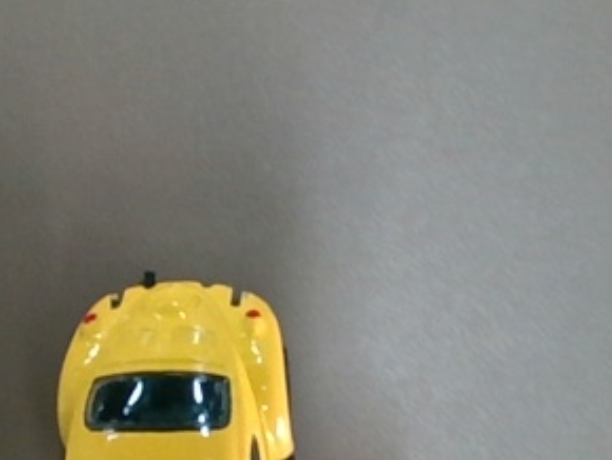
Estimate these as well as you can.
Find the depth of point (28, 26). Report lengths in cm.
17.7
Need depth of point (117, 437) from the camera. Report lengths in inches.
5.2
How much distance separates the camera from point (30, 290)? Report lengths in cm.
17.4
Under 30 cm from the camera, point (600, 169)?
yes
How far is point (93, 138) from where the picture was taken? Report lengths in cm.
17.7
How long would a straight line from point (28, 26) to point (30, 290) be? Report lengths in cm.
5.8
